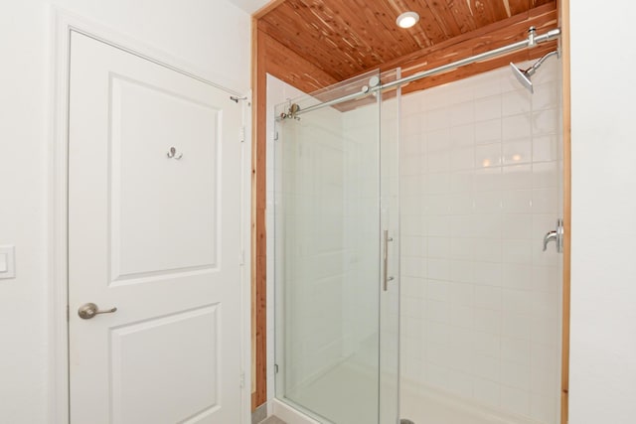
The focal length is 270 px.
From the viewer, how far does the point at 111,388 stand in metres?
1.15

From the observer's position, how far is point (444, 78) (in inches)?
79.0

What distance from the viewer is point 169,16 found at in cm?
136

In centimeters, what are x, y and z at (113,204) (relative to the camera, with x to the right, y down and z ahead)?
(-87, -3, 117)

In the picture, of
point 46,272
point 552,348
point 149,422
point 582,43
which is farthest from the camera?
point 552,348

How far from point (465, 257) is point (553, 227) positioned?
51cm

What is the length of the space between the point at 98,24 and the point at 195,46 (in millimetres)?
426

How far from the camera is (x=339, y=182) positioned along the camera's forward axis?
170 cm

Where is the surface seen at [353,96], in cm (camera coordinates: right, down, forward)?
(20, -66, 156)

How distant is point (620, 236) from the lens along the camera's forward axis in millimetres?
736

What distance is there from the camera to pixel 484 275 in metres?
1.83

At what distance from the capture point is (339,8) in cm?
159

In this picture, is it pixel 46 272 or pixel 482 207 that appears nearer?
pixel 46 272

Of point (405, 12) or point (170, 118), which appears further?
point (405, 12)

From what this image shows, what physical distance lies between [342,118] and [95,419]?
186cm

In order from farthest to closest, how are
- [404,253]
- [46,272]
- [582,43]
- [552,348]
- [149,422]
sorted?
[404,253] > [552,348] > [149,422] > [46,272] > [582,43]

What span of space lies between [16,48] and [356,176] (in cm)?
147

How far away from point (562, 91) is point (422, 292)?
1.57 m

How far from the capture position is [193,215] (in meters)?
1.43

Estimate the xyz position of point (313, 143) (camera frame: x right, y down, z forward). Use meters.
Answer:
(-0.03, -0.46, 1.82)

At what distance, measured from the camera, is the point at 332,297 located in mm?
1783

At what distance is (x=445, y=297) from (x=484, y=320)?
26 cm

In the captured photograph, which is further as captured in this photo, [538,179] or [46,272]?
[538,179]
